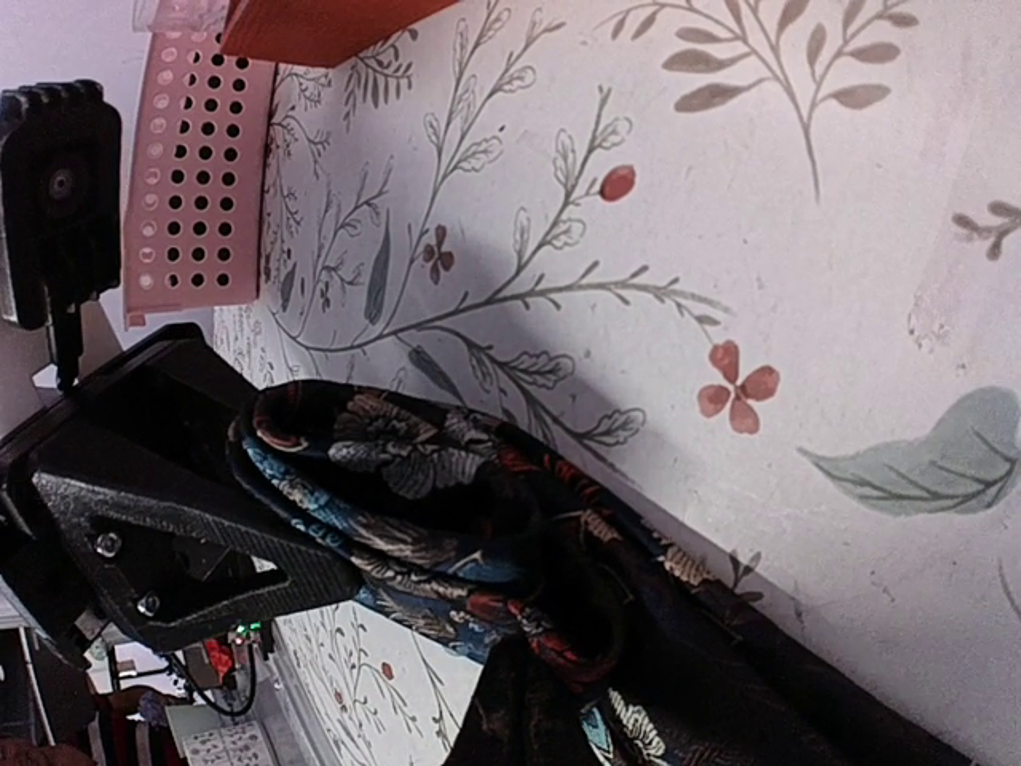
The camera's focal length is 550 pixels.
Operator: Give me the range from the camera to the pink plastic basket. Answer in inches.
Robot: 10.4
